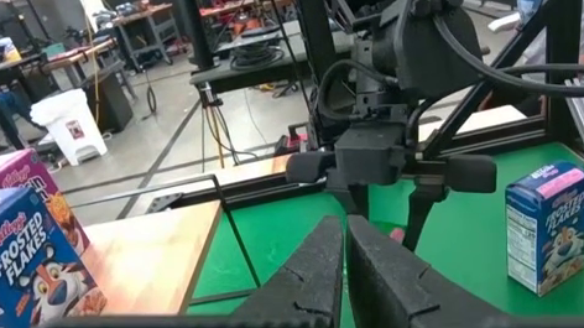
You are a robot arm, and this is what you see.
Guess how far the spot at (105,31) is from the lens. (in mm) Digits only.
4783
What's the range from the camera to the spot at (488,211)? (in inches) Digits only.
21.4
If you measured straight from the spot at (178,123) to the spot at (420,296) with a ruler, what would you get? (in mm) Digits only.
4085
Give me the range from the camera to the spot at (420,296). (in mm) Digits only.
63
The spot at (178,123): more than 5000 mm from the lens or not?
no
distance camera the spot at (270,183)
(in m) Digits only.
0.747
